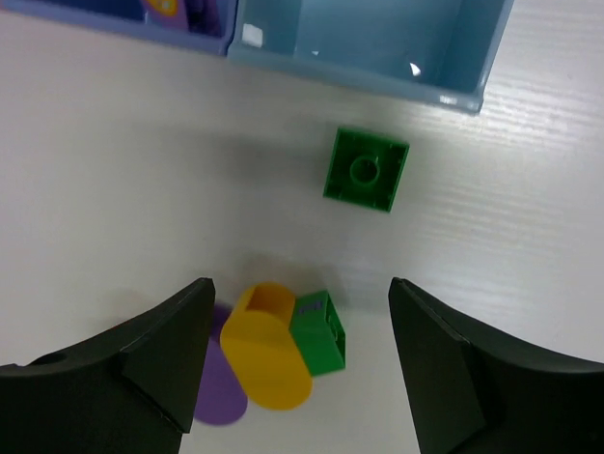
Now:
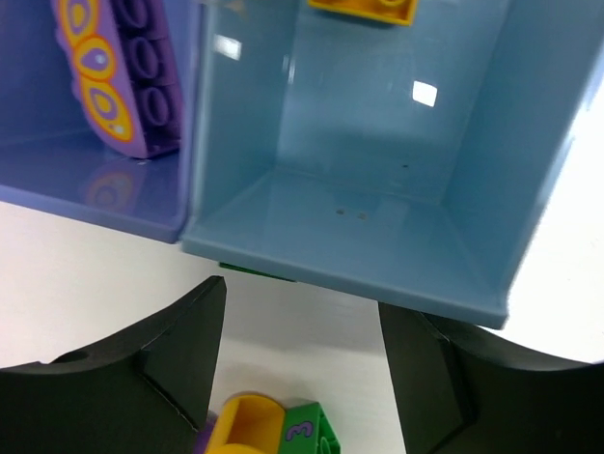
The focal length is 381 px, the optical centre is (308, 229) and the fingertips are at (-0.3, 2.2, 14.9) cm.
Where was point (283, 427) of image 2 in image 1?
[294, 309]
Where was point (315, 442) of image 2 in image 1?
[324, 315]
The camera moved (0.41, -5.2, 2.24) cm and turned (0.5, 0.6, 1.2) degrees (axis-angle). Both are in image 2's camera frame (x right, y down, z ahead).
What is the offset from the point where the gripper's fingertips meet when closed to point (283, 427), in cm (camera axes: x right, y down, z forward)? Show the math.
Match in image 1: (294, 309)
Lens distortion: small
Without the rotation = (294, 309) rotated by (-0.5, -0.6, -1.2) degrees = (292, 313)
Shift in y = 313 - 427 = -114 px
Pixels from centre = 313 - 229 = 84 px
Depth = (focal length * move down - pixels from centre * move ahead) / shift = (381 * (-5.2) - 84 * 2.24) / (-114) = (-1981.2 - 188.16) / (-114) = -2169.36 / (-114) = 19.0 cm
Right of the camera = (x - centre x) * depth / focal length = (283 - 308) * 19.0 / 381 = -1.2 cm
Down from the camera = (y - centre y) * depth / focal length = (427 - 229) * 19.0 / 381 = 9.9 cm
Offset = (right, down, depth) - fingertips = (-1.2, 9.9, 19.0) - (-0.3, 2.2, 14.9) = (-0.9, 7.7, 4.1) cm
Between the fingers? no
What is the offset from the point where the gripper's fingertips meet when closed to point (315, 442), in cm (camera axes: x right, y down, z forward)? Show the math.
Match in image 1: (324, 315)
Lens distortion: small
Without the rotation = (324, 315) rotated by (-0.5, -0.6, -1.2) degrees = (322, 318)
Shift in y = 318 - 442 = -124 px
Pixels from centre = 318 - 229 = 89 px
Depth = (focal length * move down - pixels from centre * move ahead) / shift = (381 * (-5.2) - 89 * 2.24) / (-124) = (-1981.2 - 199.36) / (-124) = -2180.56 / (-124) = 17.6 cm
Right of the camera = (x - centre x) * depth / focal length = (315 - 308) * 17.6 / 381 = 0.3 cm
Down from the camera = (y - centre y) * depth / focal length = (442 - 229) * 17.6 / 381 = 9.8 cm
Offset = (right, down, depth) - fingertips = (0.3, 9.8, 17.6) - (-0.3, 2.2, 14.9) = (0.6, 7.6, 2.7) cm
Between the fingers? no
